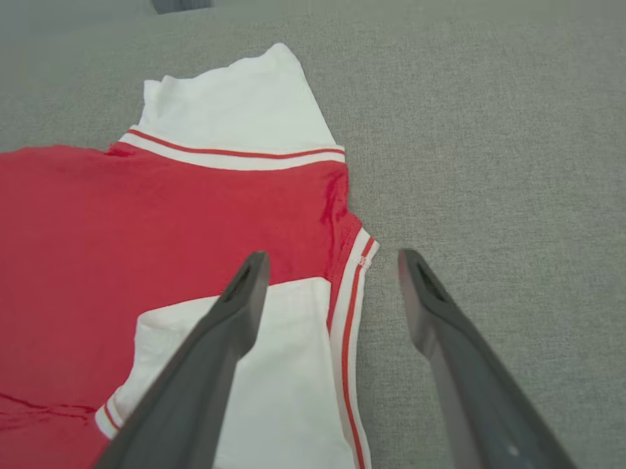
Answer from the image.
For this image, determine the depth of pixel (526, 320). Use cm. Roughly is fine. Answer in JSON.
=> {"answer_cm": 18}
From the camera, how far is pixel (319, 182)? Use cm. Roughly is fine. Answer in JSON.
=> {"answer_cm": 21}
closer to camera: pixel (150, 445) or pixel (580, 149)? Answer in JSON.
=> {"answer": "pixel (150, 445)"}
